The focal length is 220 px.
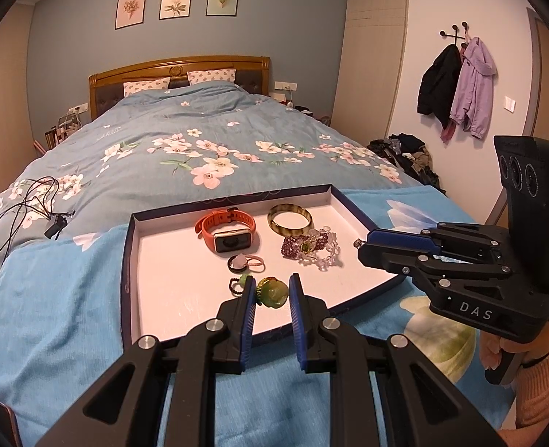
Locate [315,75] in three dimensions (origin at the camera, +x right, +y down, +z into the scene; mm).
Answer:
(466, -1654, 2100)

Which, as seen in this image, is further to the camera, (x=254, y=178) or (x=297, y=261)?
(x=254, y=178)

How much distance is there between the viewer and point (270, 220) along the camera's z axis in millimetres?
294

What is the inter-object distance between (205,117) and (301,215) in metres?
1.04

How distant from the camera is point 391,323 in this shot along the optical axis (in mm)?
196

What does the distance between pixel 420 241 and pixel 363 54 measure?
8.117ft

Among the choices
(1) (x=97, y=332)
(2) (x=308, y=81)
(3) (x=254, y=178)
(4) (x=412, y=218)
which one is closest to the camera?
(1) (x=97, y=332)

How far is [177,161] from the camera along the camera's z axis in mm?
517

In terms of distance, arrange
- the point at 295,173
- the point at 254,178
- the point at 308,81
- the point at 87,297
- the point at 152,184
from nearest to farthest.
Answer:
the point at 87,297 → the point at 152,184 → the point at 254,178 → the point at 295,173 → the point at 308,81

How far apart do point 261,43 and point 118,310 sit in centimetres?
242.5

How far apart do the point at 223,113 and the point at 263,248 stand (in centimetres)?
125.1

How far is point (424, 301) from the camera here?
21.6 cm

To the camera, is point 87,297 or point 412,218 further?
point 412,218

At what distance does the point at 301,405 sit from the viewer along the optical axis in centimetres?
13.2

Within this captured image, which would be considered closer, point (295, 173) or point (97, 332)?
point (97, 332)

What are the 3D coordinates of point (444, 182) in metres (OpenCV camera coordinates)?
(1.287, -0.314, 1.324)

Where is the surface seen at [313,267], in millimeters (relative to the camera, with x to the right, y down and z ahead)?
(44, 50, 250)

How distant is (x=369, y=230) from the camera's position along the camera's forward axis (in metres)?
0.29

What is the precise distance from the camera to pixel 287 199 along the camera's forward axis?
0.33 m

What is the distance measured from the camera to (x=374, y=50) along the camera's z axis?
5.070ft

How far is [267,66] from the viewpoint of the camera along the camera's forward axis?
1.83m

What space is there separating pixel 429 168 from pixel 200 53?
2.23m

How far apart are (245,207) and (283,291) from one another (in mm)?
203
